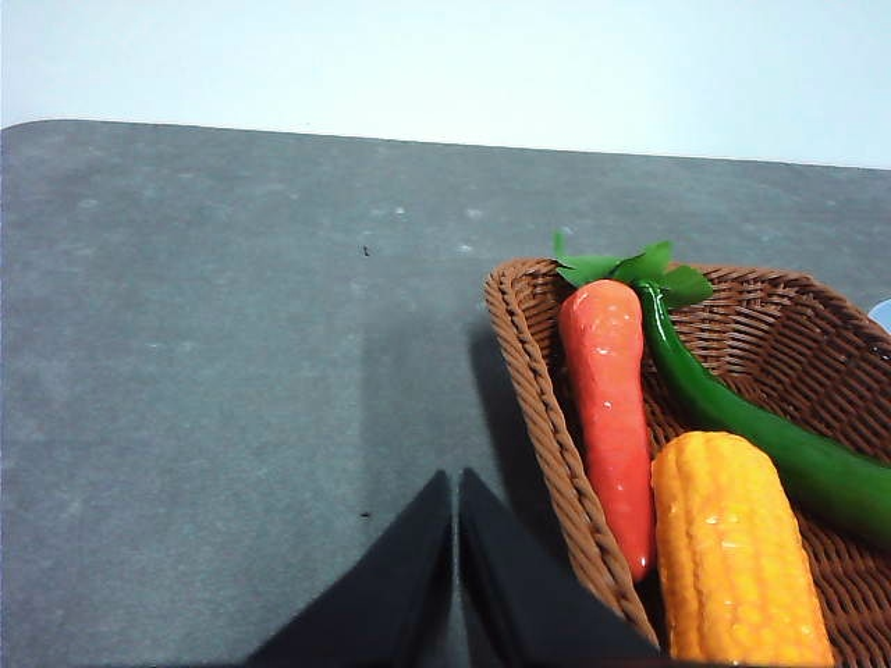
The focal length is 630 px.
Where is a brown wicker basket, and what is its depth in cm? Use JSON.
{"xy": [784, 340], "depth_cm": 35.6}
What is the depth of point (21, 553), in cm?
23.8
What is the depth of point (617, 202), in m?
0.628
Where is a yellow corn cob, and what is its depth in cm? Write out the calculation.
Pixel: (734, 571)
Endpoints: (657, 563), (800, 542)
Size in pixels = sqrt((800 - 657)**2 + (563 - 542)**2) = 145 px
Real size ~ 4.5 cm
Distance = focal length * real size / size in pixels = 630 * 4.5 / 145 = 19.6 cm
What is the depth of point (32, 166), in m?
0.549
